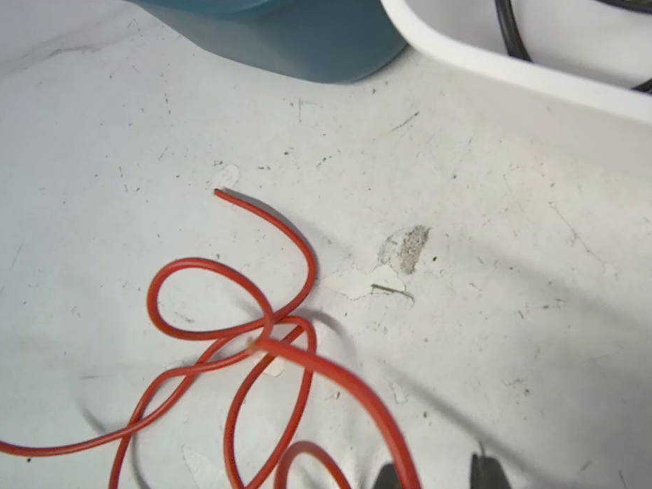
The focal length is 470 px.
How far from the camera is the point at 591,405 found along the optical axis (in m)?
0.132

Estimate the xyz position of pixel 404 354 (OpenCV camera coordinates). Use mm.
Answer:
(29, 36, 168)

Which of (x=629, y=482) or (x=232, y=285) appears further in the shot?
(x=232, y=285)

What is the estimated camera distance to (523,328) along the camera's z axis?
5.80 inches

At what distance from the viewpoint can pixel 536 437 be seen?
13.8cm

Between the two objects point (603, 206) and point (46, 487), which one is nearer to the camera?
point (603, 206)

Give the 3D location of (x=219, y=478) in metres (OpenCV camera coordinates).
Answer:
(-0.036, 0.081, 0.197)

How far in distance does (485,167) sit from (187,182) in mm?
147

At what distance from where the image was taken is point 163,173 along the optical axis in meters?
0.260

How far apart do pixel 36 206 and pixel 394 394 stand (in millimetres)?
238

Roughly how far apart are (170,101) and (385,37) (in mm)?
138

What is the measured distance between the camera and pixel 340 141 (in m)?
0.206

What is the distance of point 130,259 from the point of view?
0.256 meters

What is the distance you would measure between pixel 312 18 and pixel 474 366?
4.78 inches

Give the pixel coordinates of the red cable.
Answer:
(236, 390)

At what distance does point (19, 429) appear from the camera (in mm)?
264

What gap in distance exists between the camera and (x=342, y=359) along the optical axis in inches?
7.12

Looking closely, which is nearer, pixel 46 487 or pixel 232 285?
pixel 232 285
